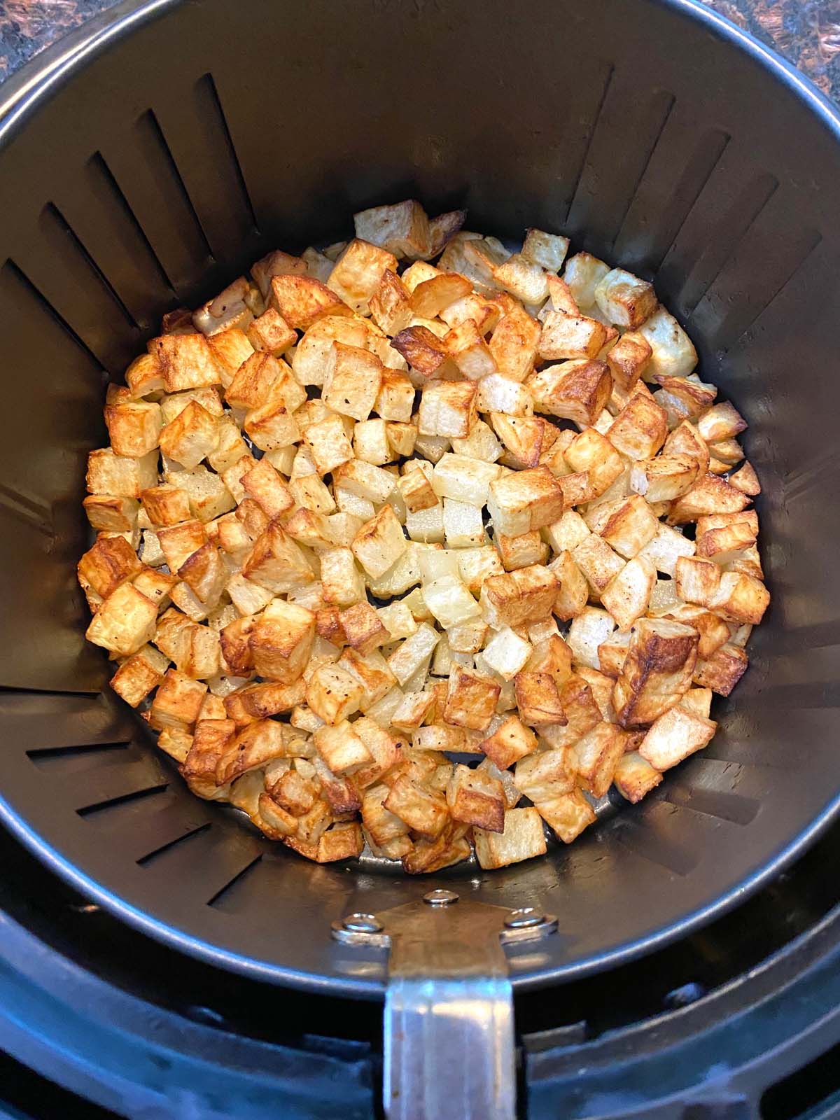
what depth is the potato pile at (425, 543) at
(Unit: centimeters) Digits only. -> 33.9
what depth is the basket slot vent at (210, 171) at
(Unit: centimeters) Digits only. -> 32.7
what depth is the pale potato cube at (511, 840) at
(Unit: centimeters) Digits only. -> 31.5
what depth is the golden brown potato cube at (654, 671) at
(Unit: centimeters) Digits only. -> 30.7
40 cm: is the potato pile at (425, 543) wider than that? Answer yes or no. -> no
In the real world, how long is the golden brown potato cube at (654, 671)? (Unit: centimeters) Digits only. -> 3.0
